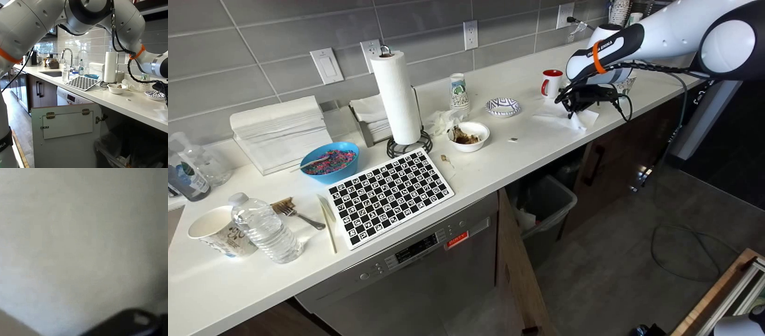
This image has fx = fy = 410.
distance camera the paper near [74, 219]
Answer: Approx. 6.1 inches
Estimate how far from the lens pixel [38, 335] is.
Answer: Approx. 7.4 inches
From this vantage point, how far off is pixel [81, 245]?
Answer: Approx. 6.3 inches
Given 4 inches, is pixel [35, 311] nearer the camera than that? Reply YES or NO.
Answer: NO
